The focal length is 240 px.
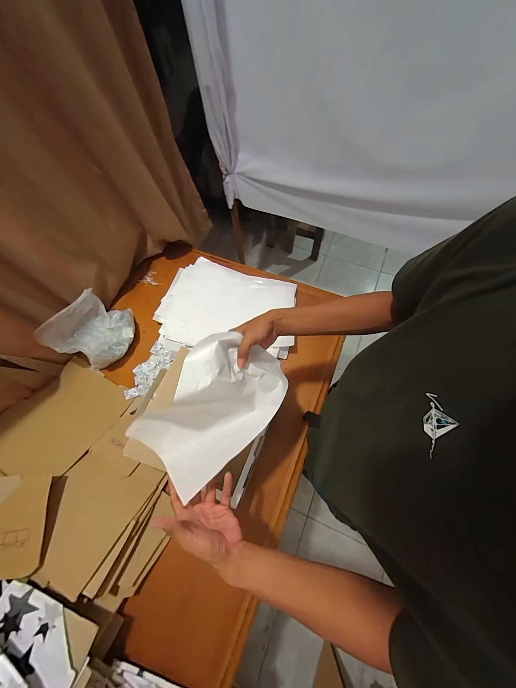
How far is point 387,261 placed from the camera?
174.9 cm

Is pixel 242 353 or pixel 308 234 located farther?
pixel 308 234

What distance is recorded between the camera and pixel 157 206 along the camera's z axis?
736 mm

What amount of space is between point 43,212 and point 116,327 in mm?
321

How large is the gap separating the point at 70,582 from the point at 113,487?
174mm

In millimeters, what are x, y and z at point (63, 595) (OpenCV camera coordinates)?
(-392, 507, 489)

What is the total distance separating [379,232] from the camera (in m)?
0.930

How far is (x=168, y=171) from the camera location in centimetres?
76.6

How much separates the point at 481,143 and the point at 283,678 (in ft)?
6.972

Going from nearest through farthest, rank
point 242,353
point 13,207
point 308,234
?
point 242,353 → point 13,207 → point 308,234

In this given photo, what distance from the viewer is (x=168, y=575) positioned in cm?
65.7

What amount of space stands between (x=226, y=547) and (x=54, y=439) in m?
0.567

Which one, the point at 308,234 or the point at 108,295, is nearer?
the point at 108,295

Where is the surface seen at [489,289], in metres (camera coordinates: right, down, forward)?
(0.193, -0.046, 0.203)

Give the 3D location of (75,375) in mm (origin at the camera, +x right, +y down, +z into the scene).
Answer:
(-558, 95, 743)

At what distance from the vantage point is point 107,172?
2.011ft

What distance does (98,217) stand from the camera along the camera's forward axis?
0.636m

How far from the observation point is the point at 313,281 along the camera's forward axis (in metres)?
1.825

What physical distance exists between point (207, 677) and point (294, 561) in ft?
1.660

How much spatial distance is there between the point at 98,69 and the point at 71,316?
56.5 cm

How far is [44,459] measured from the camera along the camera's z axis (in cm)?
60.6

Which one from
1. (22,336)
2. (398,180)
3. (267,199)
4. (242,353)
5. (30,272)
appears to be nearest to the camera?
(242,353)
